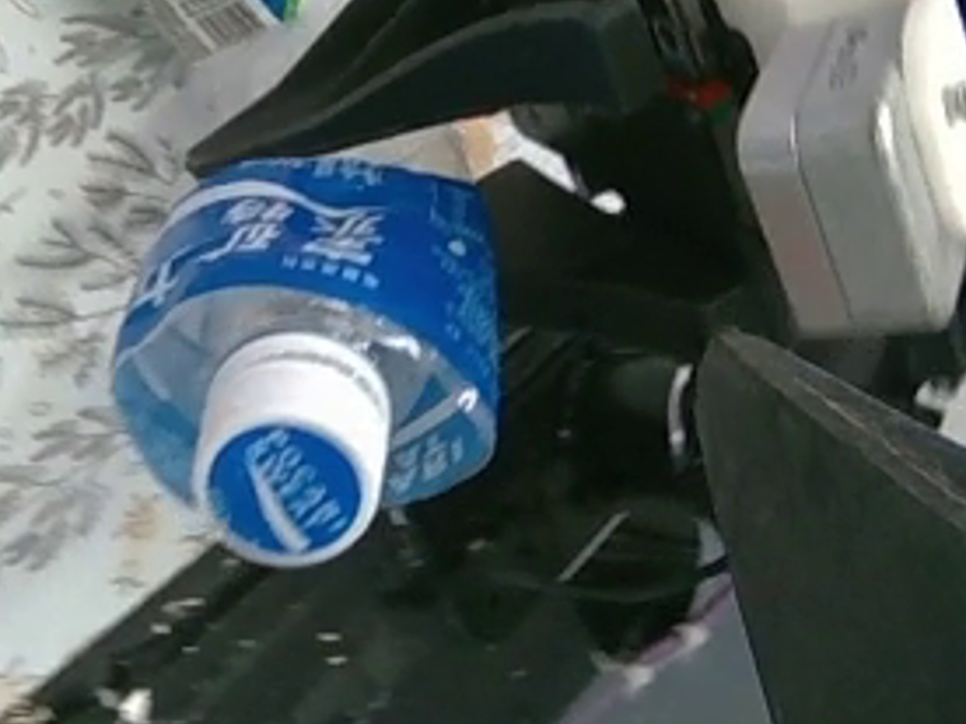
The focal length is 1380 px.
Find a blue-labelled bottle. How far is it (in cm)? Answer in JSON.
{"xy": [313, 327], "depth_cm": 23.6}
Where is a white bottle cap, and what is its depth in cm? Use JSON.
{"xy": [295, 428], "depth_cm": 21.1}
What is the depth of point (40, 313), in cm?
40.8
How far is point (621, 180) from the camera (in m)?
0.31
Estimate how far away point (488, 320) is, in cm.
26.3
